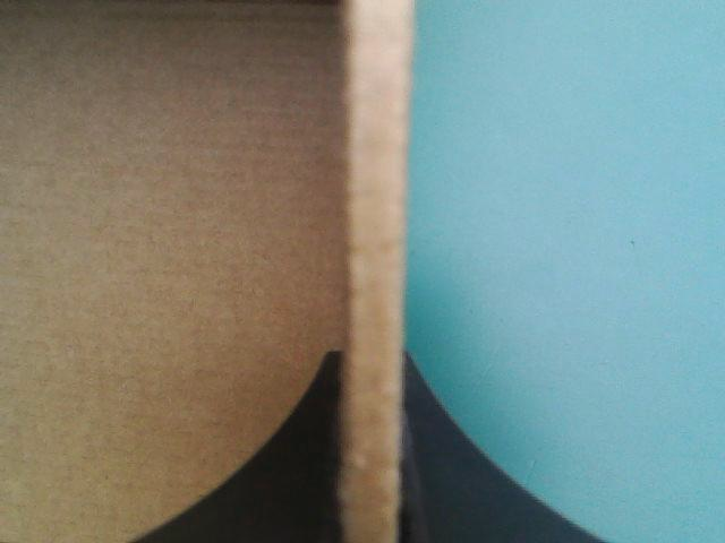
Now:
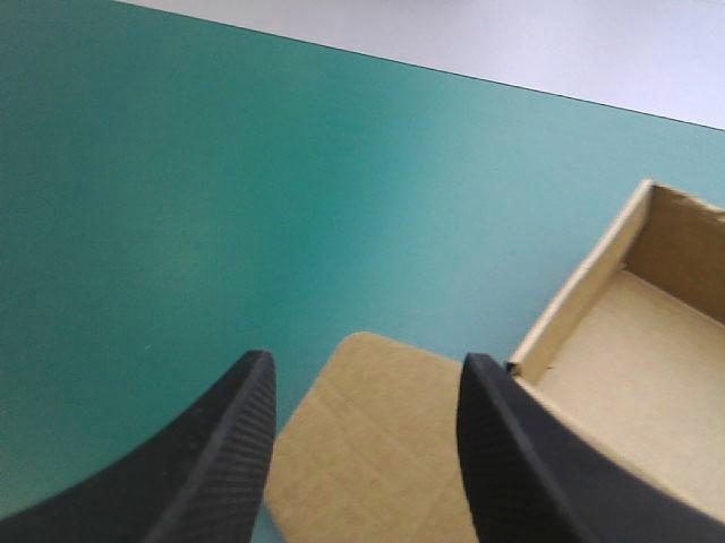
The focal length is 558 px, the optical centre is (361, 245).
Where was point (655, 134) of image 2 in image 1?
out of view
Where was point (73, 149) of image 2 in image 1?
out of view
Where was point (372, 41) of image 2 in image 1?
out of view
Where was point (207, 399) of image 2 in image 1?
on the gripper
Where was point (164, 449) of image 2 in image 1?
on the gripper
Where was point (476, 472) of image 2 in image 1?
on the gripper
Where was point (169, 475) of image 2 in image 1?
on the gripper
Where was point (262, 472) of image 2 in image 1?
on the gripper
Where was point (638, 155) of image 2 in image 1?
out of view
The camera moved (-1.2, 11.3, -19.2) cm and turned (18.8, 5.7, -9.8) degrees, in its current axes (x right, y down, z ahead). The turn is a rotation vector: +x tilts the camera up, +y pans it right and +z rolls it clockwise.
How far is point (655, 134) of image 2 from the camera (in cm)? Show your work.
In image 1: out of view, so can't triangulate
Depth ≈ 55.9 cm
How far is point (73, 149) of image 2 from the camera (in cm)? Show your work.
In image 1: out of view, so can't triangulate
Depth ≈ 57.8 cm
